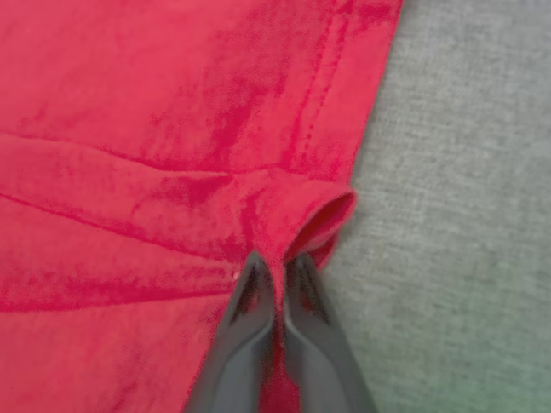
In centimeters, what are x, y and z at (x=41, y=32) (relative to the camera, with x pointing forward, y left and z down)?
(13.3, 7.4, -5.5)

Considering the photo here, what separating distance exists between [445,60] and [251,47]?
5.2 cm

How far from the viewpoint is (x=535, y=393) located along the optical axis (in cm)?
8.3

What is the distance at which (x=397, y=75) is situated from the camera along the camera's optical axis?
0.361ft

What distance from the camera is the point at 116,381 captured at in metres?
0.09

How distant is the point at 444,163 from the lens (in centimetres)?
10.0

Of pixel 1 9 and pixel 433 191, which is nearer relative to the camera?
pixel 433 191

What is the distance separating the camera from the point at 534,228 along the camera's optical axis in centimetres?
9.3

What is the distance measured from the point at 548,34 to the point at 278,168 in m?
0.08

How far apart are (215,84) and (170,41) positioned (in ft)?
0.07

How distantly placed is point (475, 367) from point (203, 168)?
0.257 ft

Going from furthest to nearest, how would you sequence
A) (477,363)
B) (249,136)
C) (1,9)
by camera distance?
(1,9) > (249,136) > (477,363)

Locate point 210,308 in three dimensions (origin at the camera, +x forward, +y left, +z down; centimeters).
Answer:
(9.6, 1.5, 2.4)

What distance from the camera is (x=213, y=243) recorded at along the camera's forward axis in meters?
0.10

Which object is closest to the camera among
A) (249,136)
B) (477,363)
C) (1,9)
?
(477,363)

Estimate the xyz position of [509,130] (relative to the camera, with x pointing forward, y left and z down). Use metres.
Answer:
(0.102, -0.056, -0.018)

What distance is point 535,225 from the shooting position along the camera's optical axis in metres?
0.09

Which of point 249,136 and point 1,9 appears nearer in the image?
point 249,136

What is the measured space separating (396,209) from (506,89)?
1.67 inches

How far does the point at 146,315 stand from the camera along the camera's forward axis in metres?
0.10

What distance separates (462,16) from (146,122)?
9.0 cm

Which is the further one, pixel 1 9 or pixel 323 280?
pixel 1 9

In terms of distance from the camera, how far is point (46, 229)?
0.11 meters
